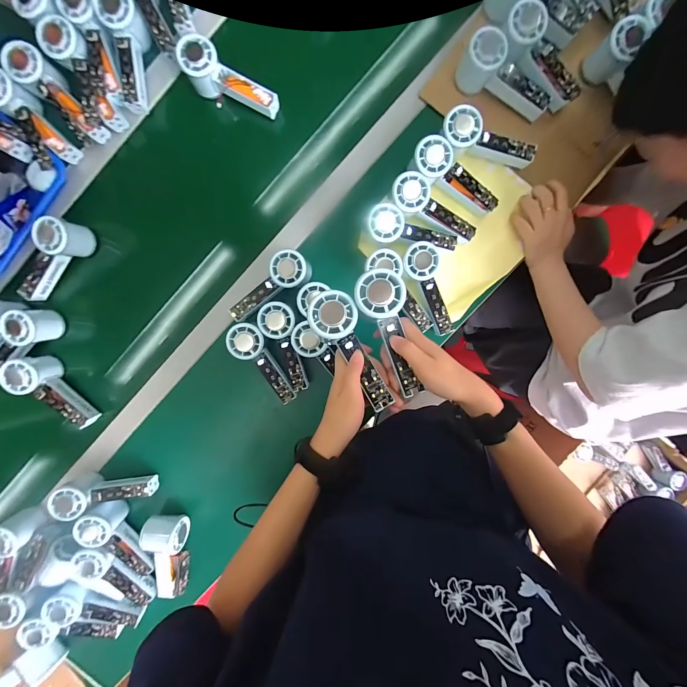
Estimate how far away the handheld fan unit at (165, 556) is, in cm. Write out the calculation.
Edge pixels: (165, 515), (163, 598)
True size ~ 14.6 cm
Size in the image = sqrt((165 - 163)**2 + (598 - 515)**2) = 83 px
Focal length ~ 300 px
Depth = focal length * true size / size in the image = 300 * 14.6 / 83 = 52.8 cm
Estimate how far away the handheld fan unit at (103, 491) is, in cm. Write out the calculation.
Edge pixels: (44, 510), (158, 475)
True size ~ 20.8 cm
Size in the image = sqrt((158 - 44)**2 + (510 - 475)**2) = 119 px
Depth = focal length * true size / size in the image = 300 * 20.8 / 119 = 52.4 cm
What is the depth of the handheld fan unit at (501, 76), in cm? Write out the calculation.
Edge pixels: (460, 61), (549, 101)
True size ~ 15.1 cm
Size in the image = sqrt((549 - 460)**2 + (101 - 61)**2) = 98 px
Depth = focal length * true size / size in the image = 300 * 15.1 / 98 = 46.2 cm
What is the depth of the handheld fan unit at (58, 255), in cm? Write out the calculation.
Edge pixels: (63, 219), (43, 302)
True size ~ 14.2 cm
Size in the image = sqrt((63 - 43)**2 + (302 - 219)**2) = 85 px
Depth = focal length * true size / size in the image = 300 * 14.2 / 85 = 50.1 cm
